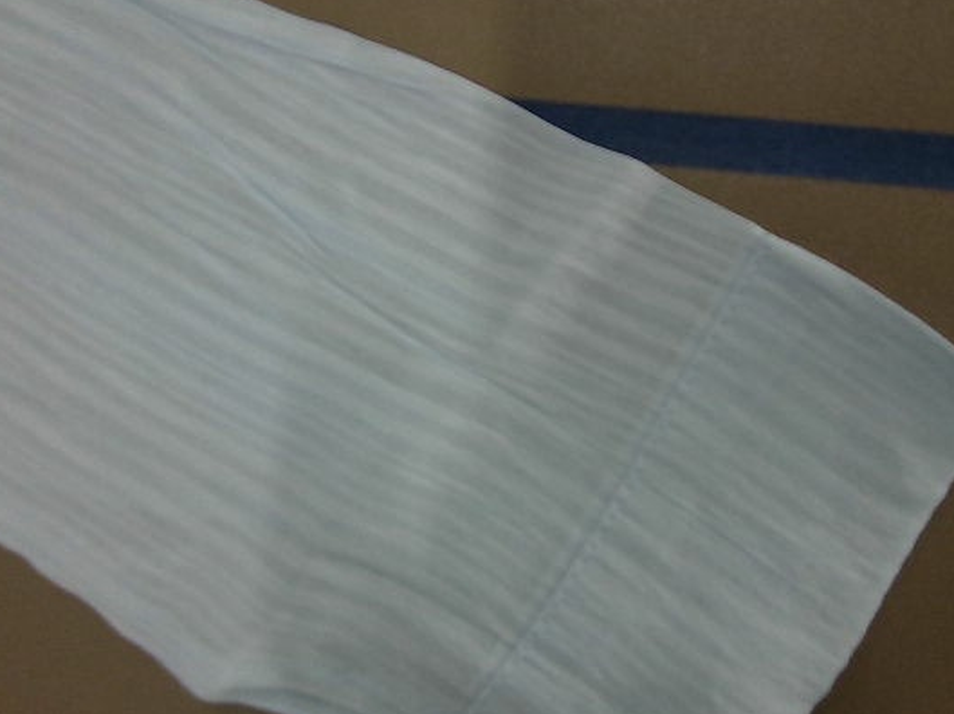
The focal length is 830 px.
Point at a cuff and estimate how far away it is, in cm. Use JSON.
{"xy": [754, 482], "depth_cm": 14.7}
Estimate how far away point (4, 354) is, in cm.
16.3
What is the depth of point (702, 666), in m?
0.15
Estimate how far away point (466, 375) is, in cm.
15.3
